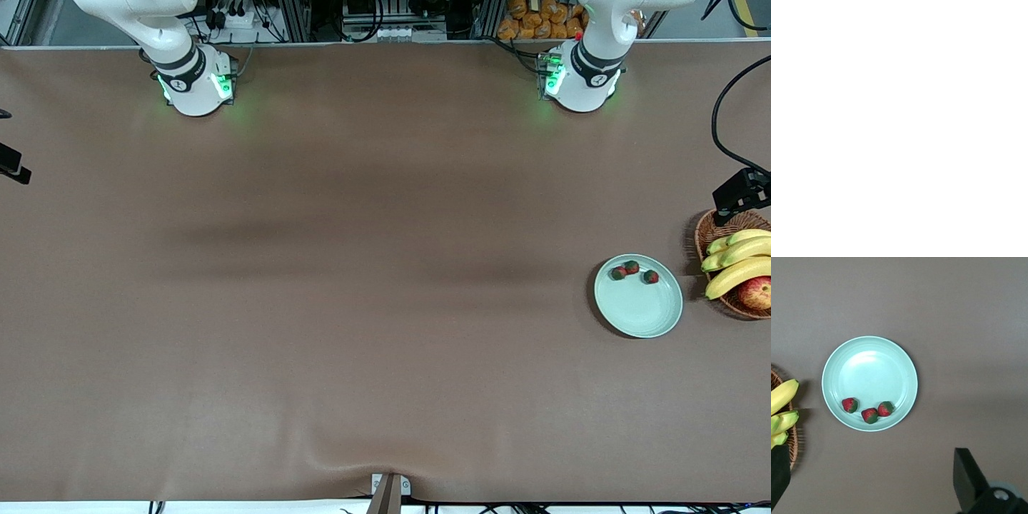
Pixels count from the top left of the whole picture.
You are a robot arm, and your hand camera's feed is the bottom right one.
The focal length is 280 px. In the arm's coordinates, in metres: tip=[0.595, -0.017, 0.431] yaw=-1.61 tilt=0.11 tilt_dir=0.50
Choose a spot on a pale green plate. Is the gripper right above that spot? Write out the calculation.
Pale green plate: at (870, 373)
Where the gripper would land: (896, 388)
Offset right in the image ≈ -0.054 m
Offset up in the image ≈ 0.030 m
Image right, in the arm's axes = (cos(yaw), sin(yaw)) = (cos(-1.61), sin(-1.61)) = (-0.039, -0.999)
Image up, in the arm's axes = (-sin(yaw), cos(yaw)) = (0.999, -0.039)
Move = offset right · image right + offset up · image up = -0.054 · (-0.039, -0.999) + 0.030 · (0.999, -0.039) = (0.032, 0.053) m
Goal = tip + move = (0.595, -0.017) + (0.032, 0.053) = (0.627, 0.036) m
Distance to move = √(0.032² + 0.053²) = 0.062 m
Lined up (within 0.02 m)? 0.062 ≥ 0.02, so no
